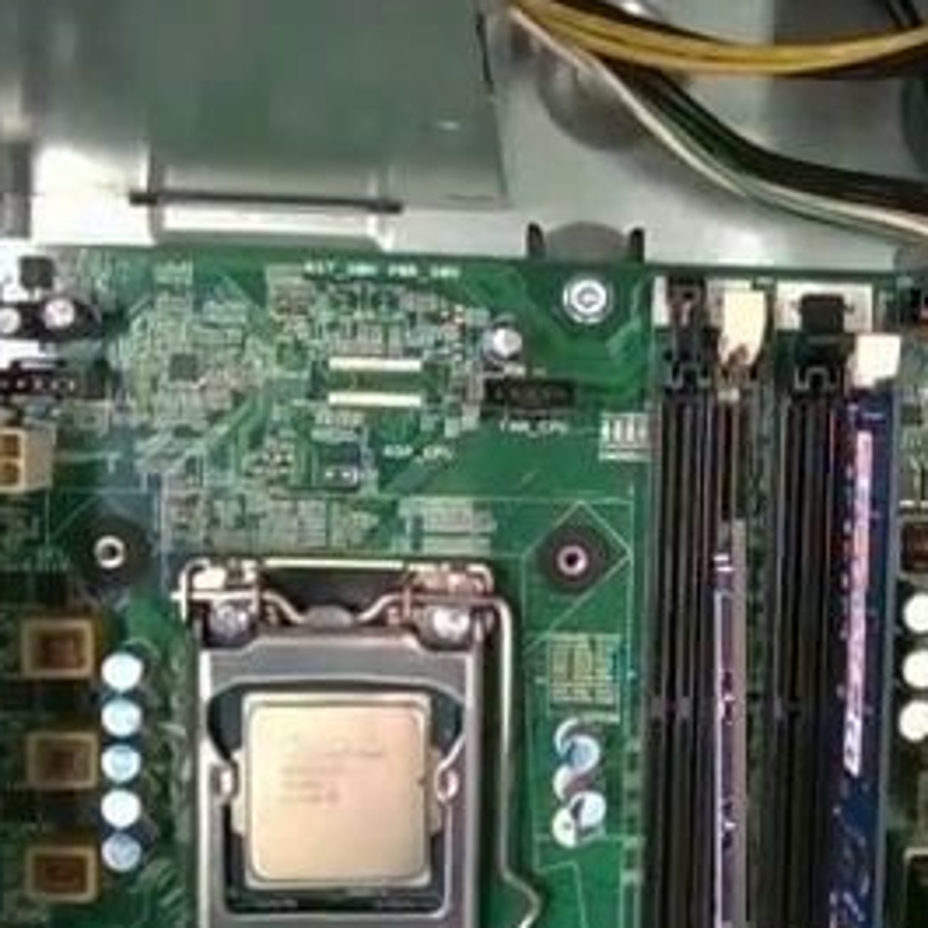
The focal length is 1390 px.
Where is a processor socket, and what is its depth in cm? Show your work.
Position in the image: (330, 807)
Opposite edges: (332, 695), (332, 887)
Size in pixels = 887 - 695 = 192 px
Actual size ≈ 3.2 cm
Depth = focal length * actual size / size in pixels = 1390 * 3.2 / 192 = 23.2 cm
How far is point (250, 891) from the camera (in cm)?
22.7
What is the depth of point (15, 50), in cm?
12.8
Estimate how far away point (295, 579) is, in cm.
22.7
